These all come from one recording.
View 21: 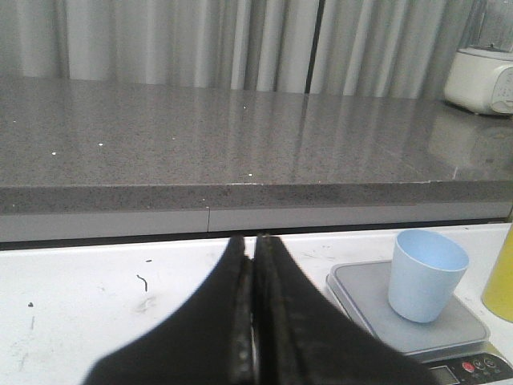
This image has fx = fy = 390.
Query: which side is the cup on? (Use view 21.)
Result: right
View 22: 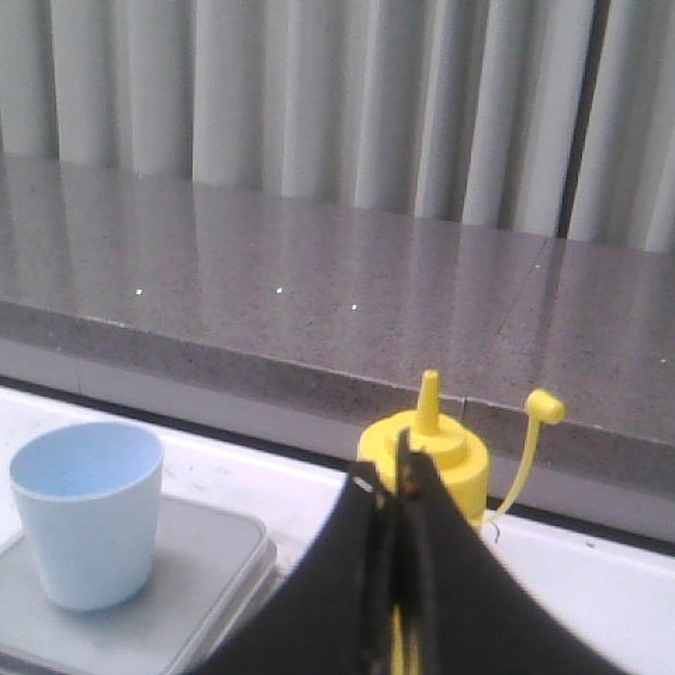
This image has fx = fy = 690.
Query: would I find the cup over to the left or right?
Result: left
